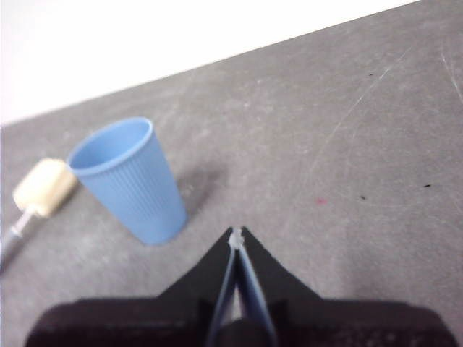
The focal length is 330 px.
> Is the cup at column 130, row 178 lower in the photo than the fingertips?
no
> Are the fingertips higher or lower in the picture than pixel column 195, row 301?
higher
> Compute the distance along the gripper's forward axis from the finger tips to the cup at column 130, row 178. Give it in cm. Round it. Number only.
14
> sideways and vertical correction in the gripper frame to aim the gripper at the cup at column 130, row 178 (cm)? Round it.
9 left, 3 down
